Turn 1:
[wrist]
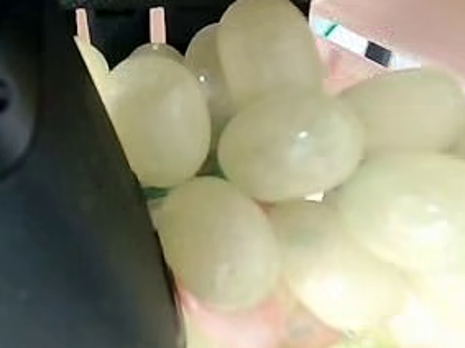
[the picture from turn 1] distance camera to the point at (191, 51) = 0.101 m
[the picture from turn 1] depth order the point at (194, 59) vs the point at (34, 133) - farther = the point at (194, 59)
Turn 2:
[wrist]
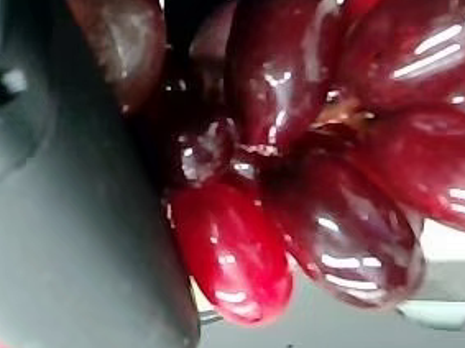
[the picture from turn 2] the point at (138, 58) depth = 0.080 m
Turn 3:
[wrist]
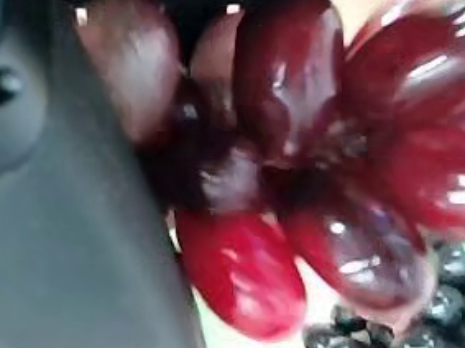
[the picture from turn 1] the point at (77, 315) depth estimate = 0.069 m
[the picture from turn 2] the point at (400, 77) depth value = 0.094 m
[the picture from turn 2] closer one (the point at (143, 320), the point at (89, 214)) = the point at (89, 214)
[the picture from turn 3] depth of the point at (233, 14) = 0.098 m
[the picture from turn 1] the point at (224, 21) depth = 0.095 m
